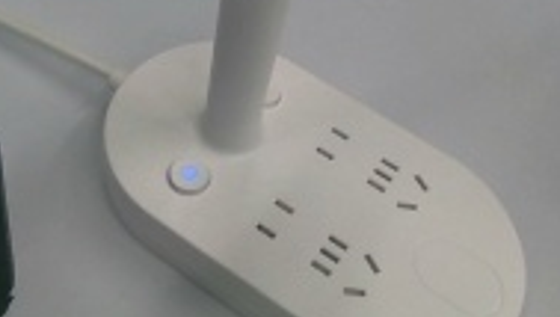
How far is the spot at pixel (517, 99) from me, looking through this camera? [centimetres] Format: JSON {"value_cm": 34.4}
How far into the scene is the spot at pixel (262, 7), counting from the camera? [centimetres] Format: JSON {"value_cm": 19.3}
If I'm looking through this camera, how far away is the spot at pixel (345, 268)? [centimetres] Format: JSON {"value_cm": 23.8}
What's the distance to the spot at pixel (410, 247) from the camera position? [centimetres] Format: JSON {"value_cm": 24.7}
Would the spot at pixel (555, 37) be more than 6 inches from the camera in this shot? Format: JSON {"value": true}
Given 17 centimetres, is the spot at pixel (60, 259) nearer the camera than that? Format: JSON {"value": false}
